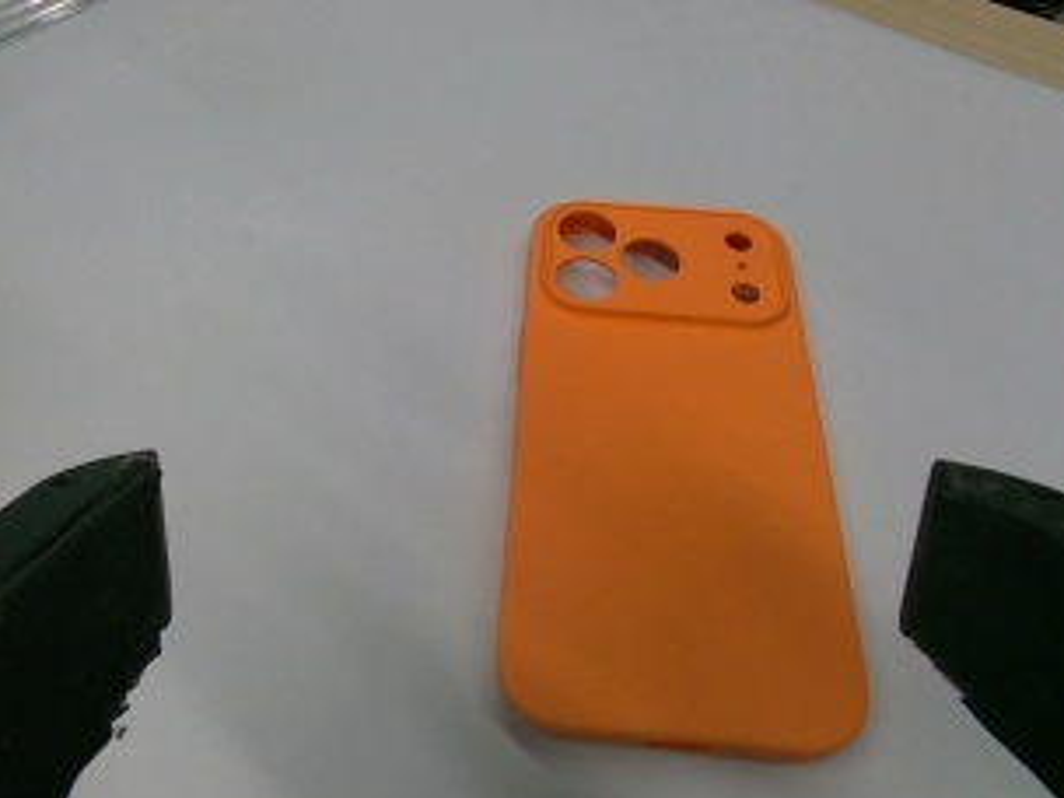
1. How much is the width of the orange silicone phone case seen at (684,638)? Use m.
0.074
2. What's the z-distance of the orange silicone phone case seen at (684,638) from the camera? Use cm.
15.6
